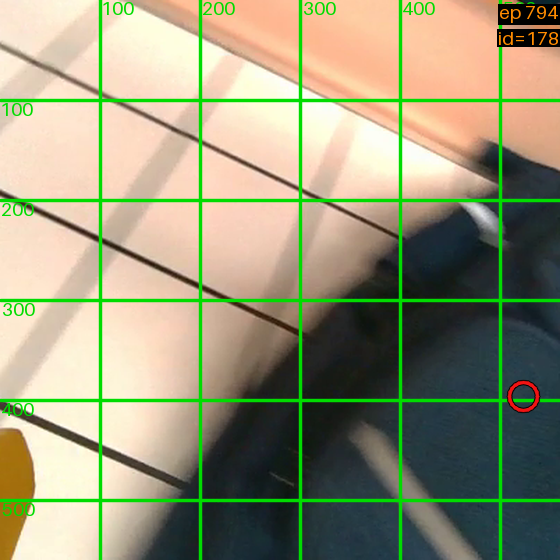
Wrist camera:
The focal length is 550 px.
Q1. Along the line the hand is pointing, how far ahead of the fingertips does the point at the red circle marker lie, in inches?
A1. 4.5 inches from the fingertips.

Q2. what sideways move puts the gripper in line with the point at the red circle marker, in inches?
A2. It's 3.7 inches to the right.

